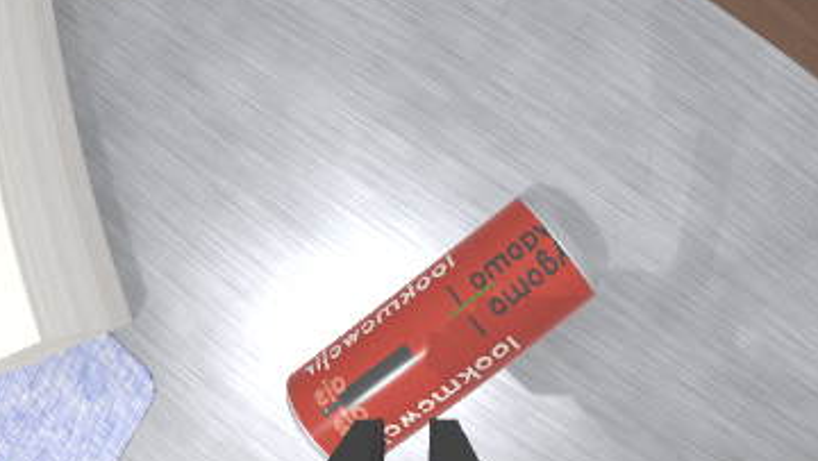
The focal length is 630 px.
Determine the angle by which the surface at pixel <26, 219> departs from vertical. 0°
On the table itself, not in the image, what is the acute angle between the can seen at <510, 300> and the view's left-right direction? 38°
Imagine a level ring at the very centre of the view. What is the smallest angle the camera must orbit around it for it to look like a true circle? 8°
